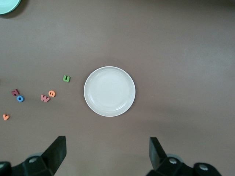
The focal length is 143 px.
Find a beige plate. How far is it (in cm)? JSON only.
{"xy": [109, 91], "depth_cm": 56.9}
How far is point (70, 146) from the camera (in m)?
0.614
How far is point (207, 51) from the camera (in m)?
0.544
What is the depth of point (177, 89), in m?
0.569
